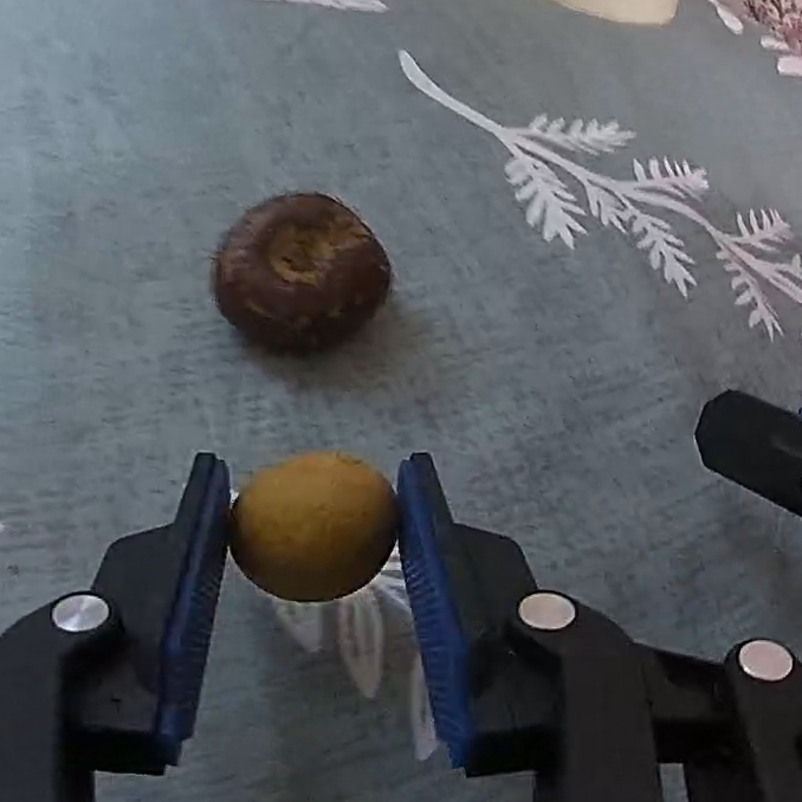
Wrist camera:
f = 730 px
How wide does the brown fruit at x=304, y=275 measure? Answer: roughly 4.1 cm
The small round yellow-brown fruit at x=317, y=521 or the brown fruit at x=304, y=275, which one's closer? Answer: the small round yellow-brown fruit
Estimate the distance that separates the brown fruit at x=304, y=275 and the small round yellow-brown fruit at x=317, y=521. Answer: roughly 7.4 cm
